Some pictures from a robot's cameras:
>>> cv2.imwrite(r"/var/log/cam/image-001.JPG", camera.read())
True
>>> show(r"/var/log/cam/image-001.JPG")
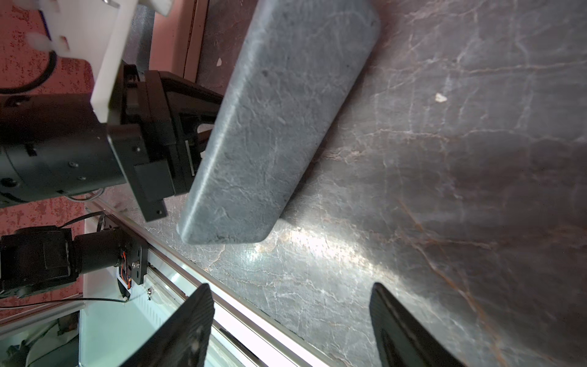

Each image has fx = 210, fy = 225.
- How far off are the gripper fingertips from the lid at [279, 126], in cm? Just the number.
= 8.6
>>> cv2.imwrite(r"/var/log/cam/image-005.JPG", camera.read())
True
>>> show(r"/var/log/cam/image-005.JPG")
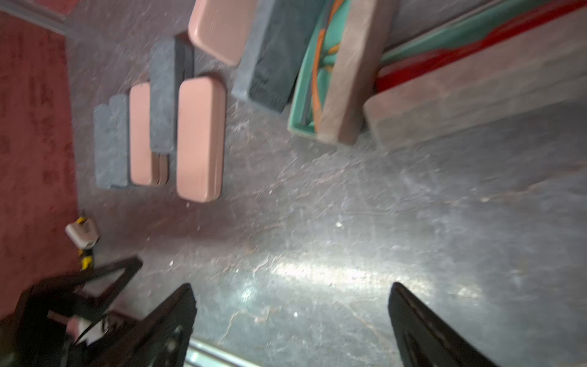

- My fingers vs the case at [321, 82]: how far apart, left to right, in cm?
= right 3.1
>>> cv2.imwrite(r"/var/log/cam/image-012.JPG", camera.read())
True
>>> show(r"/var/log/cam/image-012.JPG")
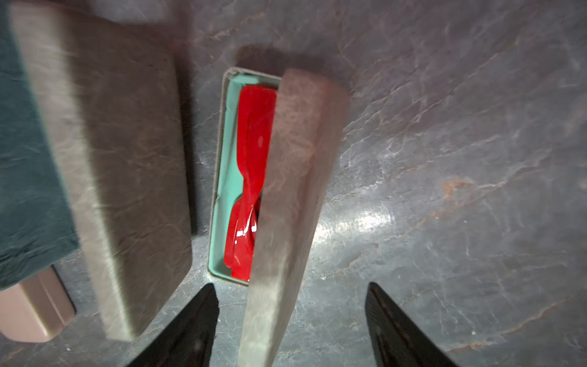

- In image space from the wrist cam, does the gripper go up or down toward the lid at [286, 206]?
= up
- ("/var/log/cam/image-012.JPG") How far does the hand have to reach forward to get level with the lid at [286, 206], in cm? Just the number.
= 0.7
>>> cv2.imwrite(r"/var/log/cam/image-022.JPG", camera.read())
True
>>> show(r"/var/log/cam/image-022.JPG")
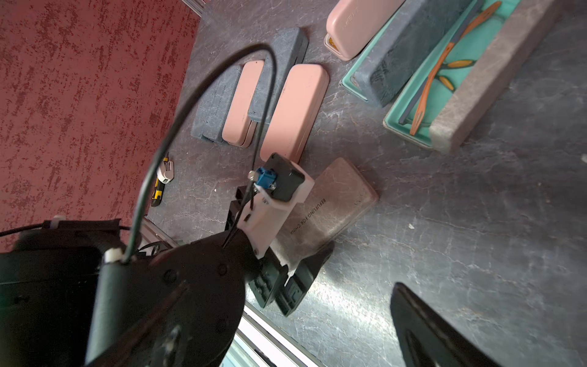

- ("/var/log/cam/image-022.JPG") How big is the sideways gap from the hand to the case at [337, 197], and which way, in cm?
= right 5.8
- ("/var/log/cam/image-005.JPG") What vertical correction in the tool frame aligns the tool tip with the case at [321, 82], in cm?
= up 7.6
